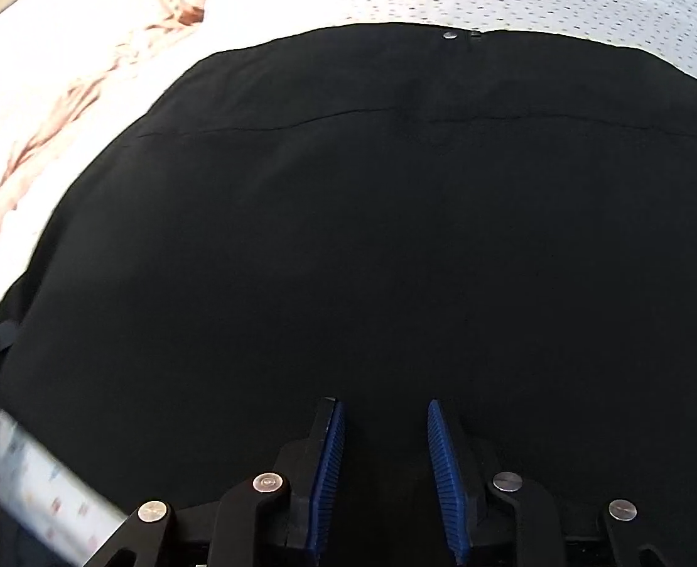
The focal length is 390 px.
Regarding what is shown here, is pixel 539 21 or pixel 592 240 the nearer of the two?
pixel 592 240

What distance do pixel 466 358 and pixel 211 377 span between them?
0.098 meters

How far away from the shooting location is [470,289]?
14.1 centimetres

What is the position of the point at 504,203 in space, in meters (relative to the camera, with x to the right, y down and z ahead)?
(0.068, -0.036, 0.159)

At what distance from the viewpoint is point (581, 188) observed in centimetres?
15.5

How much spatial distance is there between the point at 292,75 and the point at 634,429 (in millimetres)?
295

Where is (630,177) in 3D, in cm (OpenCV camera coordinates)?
(14.0, -5.7, 15.3)

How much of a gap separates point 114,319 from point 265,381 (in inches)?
4.06

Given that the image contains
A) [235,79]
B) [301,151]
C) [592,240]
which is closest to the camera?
[592,240]

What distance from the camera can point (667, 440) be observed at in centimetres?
9.0

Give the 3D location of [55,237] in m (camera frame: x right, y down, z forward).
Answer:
(-0.234, -0.040, 0.242)

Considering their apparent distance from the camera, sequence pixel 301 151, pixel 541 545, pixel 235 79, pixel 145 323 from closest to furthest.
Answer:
pixel 541 545
pixel 145 323
pixel 301 151
pixel 235 79

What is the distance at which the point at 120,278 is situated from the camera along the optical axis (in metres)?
0.193

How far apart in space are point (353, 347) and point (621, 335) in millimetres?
101

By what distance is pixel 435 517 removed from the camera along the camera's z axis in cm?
10.1

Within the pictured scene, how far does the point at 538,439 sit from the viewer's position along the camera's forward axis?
104mm

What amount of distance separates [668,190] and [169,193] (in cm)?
28.2

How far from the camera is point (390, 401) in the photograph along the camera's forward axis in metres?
0.124

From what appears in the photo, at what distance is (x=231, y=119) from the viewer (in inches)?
9.74

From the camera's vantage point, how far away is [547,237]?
5.74 inches

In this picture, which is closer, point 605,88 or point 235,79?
point 605,88

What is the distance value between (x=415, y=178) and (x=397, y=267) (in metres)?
0.052

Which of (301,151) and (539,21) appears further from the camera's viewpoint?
(539,21)
